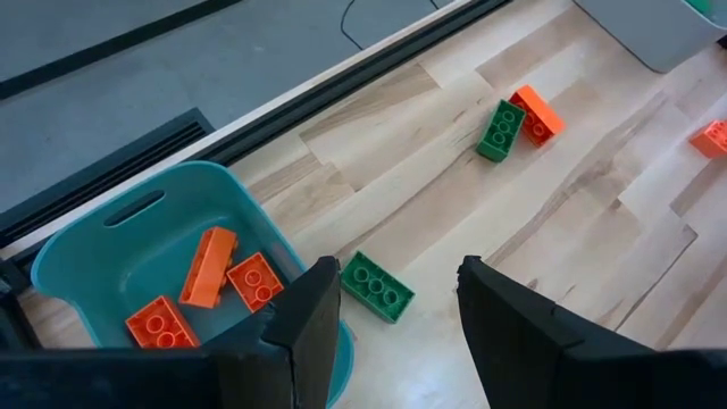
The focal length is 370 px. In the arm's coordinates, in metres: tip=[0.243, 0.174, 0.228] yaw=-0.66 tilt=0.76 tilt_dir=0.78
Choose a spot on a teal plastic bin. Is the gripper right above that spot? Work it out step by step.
Teal plastic bin: at (135, 245)
Where the gripper would land: (347, 332)
Gap right in the image ≈ -0.181 m
Gap up in the image ≈ 0.066 m
Image right, in the arm's axes = (cos(yaw), sin(yaw)) = (cos(-0.66), sin(-0.66)) = (0.790, -0.613)
Image up, in the arm's axes = (-sin(yaw), cos(yaw)) = (0.613, 0.790)
Move = gap right · image right + gap up · image up = -0.181 · (0.790, -0.613) + 0.066 · (0.613, 0.790) = (-0.103, 0.163) m
New position = tip + move = (0.243, 0.174) + (-0.103, 0.163) = (0.140, 0.337) m
Length of the move = √((-0.103)² + 0.163²) = 0.193 m
Lined up (within 0.02 m)? 0.193 ≥ 0.02, so no
